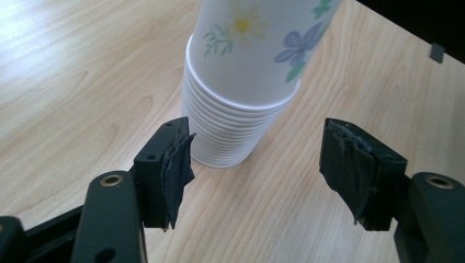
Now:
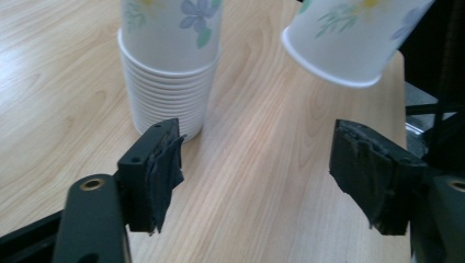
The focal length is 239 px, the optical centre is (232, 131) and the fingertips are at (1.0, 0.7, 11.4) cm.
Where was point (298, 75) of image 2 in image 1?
[359, 94]
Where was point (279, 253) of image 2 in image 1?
out of view
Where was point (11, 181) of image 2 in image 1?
[54, 192]
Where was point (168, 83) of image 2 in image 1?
[235, 115]
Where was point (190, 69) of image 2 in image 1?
[265, 104]
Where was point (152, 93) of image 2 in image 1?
[213, 121]
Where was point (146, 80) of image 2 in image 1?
[211, 108]
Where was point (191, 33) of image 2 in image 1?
[284, 67]
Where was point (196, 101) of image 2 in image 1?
[258, 131]
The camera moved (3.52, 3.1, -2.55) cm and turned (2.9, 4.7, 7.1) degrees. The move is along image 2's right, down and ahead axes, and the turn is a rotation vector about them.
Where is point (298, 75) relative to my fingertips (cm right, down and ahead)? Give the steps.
In image 1: (359, 94)
Lens distortion: small
Corrected for the turn = (359, 94) rotated by (-2.9, -4.7, -7.1) degrees = (330, 94)
Shift in x = 330 - 298 = 32 px
Pixels from centre = 330 - 232 = 98 px
Depth = (focal length · move right - pixels from centre · move ahead) / shift = (239 · 3.52 - 98 · (-2.55)) / 32 = (841.28 - (-249.9)) / 32 = 1091.18 / 32 = 34.1 cm
Right of the camera = (x - centre x) · depth / focal length = (298 - 232) · 34.1 / 239 = 9.4 cm
Down from the camera = (y - centre y) · depth / focal length = (75 - 131) · 34.1 / 239 = -8.0 cm
From the fingertips = (right, down, depth) - fingertips = (9.4, -8.0, 34.1) - (1.0, 0.7, 11.4) = (8.4, -8.7, 22.7) cm
Would the fingertips close on that exact spot? no
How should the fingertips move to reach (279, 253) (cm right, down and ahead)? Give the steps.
In image 1: out of view, so can't triangulate
Depth ≈ 20.1 cm
Right of the camera = (x - centre x) · depth / focal length = (279 - 232) · 20.1 / 239 = 4.0 cm
Down from the camera = (y - centre y) · depth / focal length = (253 - 131) · 20.1 / 239 = 10.3 cm
From the fingertips = (right, down, depth) - fingertips = (4.0, 10.3, 20.1) - (1.0, 0.7, 11.4) = (3.0, 9.6, 8.7) cm
Would the fingertips close on that exact spot? no
